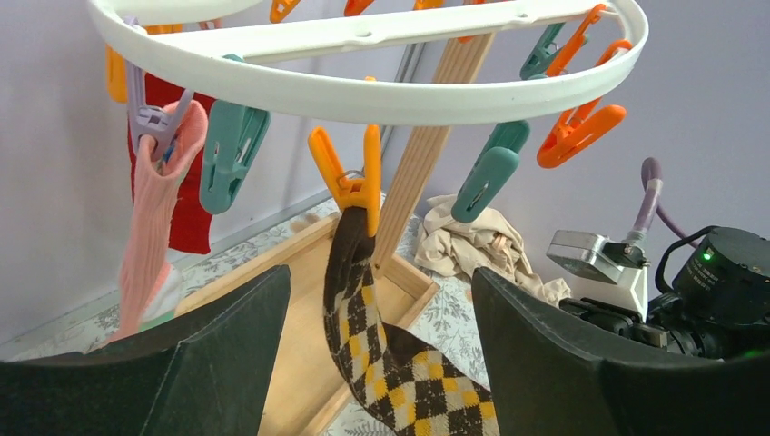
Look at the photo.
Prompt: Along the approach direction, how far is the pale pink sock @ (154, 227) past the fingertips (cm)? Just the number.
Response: 6.7

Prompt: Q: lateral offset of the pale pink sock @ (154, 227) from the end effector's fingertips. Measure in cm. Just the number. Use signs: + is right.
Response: -13.9

